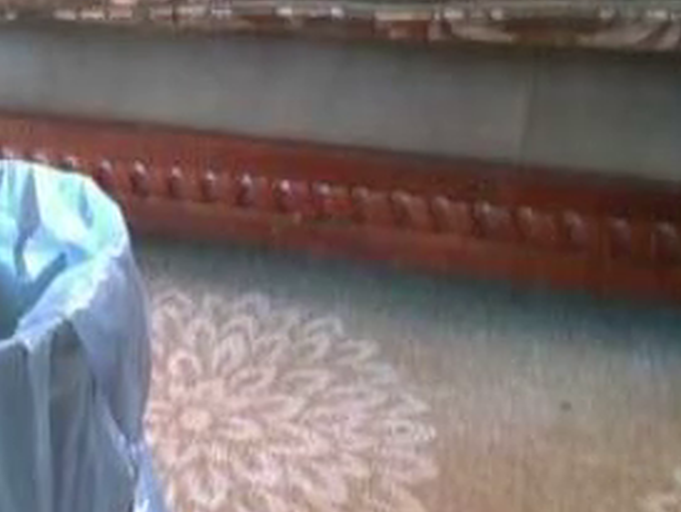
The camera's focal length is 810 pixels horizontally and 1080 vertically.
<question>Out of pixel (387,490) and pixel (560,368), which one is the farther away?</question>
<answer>Pixel (560,368)</answer>
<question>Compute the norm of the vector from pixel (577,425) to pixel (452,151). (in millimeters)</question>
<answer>229 mm</answer>
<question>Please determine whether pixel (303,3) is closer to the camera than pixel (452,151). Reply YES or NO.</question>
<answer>YES</answer>
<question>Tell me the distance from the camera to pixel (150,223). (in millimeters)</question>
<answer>890 mm</answer>
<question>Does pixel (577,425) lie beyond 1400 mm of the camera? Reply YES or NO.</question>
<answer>NO</answer>
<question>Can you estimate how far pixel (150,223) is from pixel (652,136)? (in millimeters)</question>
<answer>496 mm</answer>
